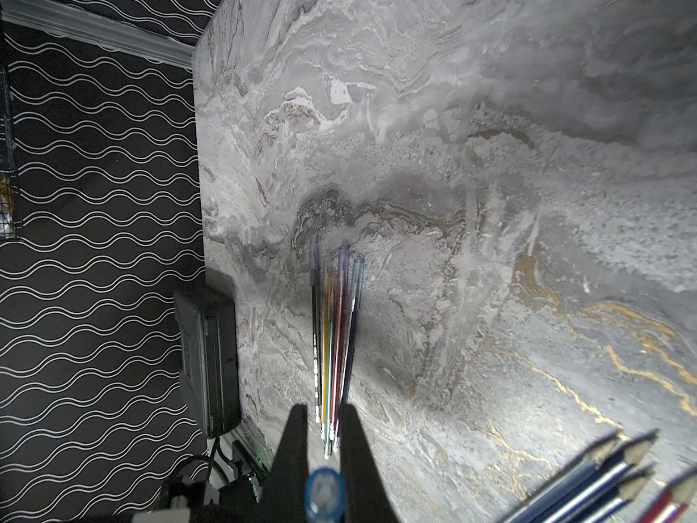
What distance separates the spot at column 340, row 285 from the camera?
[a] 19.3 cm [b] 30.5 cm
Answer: b
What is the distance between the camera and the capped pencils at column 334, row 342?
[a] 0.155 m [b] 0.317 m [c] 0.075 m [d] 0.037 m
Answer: b
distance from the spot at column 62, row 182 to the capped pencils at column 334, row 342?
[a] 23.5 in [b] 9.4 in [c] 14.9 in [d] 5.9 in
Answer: a
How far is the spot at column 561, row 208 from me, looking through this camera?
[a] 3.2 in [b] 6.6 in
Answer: b
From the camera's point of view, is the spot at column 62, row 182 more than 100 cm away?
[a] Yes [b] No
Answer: b
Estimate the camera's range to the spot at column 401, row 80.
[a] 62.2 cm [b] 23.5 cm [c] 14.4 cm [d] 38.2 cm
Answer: b
